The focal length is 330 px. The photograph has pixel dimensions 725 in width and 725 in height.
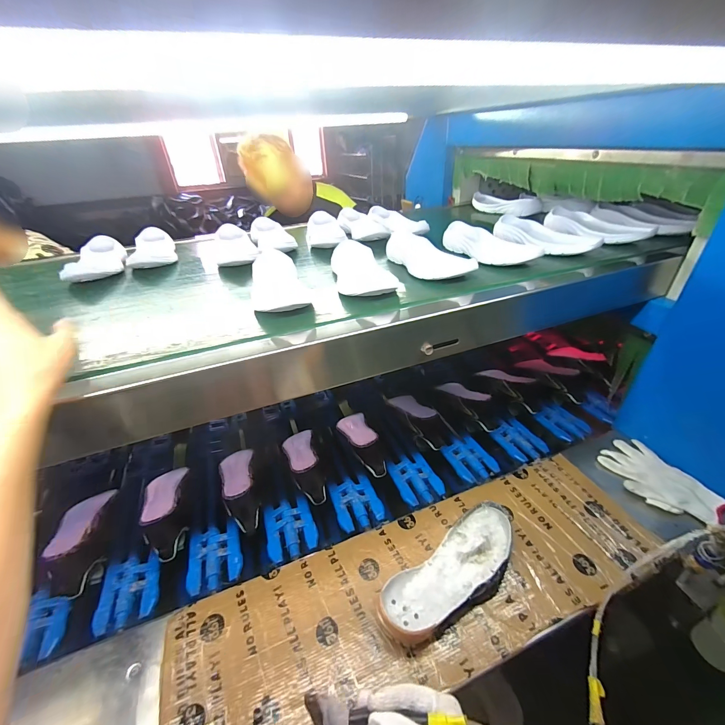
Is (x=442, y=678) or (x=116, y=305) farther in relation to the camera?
(x=116, y=305)

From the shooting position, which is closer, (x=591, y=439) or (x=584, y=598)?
(x=584, y=598)

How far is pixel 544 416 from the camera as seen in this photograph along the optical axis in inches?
34.54

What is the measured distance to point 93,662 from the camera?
46.7 centimetres

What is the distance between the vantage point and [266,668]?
0.451 m

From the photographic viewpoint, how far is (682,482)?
24.68 inches

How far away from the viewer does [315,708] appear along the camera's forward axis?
356mm

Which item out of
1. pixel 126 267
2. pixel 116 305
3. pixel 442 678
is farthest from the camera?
pixel 126 267

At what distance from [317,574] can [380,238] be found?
70.4 centimetres

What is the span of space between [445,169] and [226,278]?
89.0cm

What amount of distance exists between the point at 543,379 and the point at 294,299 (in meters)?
0.725

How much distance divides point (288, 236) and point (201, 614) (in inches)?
29.25

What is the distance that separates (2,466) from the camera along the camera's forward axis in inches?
10.65

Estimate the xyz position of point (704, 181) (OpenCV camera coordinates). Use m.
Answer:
(0.577, -0.305, 0.559)

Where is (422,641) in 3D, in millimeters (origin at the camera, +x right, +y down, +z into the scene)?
(81, 375, 446)

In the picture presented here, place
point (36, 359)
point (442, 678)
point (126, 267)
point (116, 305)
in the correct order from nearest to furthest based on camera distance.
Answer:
1. point (36, 359)
2. point (442, 678)
3. point (116, 305)
4. point (126, 267)

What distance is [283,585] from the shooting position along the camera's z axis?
0.532 metres

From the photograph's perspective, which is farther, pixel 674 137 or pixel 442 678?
pixel 674 137

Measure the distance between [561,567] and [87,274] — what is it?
3.169 ft

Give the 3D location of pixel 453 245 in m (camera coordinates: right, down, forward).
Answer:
(0.196, -0.251, 0.715)

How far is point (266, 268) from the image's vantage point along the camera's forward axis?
592 millimetres

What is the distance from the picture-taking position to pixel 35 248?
1048 millimetres

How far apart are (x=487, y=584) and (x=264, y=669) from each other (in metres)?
0.333
